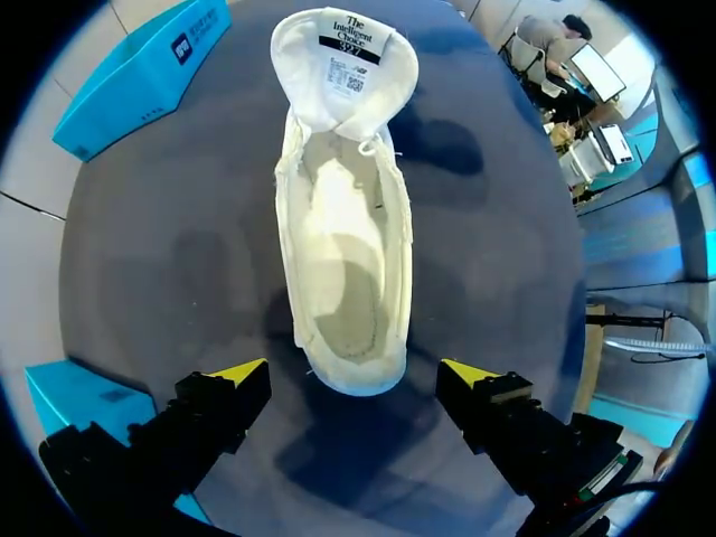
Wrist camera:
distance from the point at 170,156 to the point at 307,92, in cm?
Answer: 24.1 centimeters
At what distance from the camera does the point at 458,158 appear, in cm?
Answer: 24.2 centimeters
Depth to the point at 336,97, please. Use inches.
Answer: 4.5 inches
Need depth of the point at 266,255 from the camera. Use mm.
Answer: 213 millimeters
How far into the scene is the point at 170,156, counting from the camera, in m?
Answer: 0.213 meters
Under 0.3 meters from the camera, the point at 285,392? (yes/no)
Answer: yes
